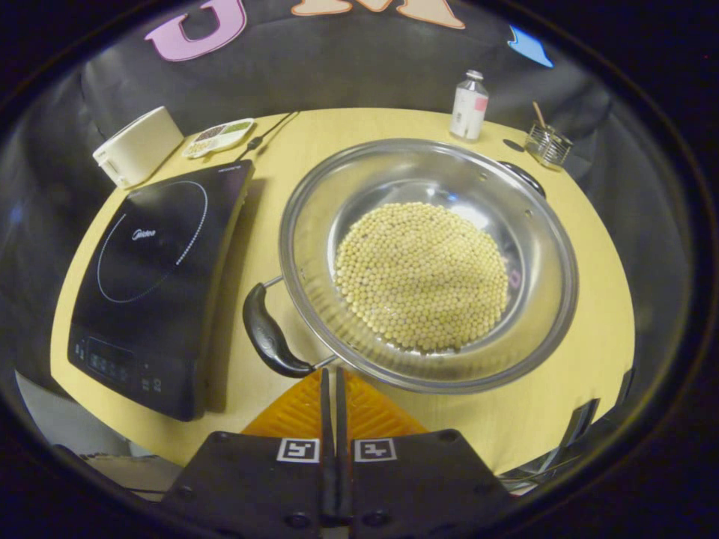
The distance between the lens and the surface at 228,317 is 0.219 m.
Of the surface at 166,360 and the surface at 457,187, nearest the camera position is the surface at 166,360.
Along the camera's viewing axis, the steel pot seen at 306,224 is 0.204 m out.
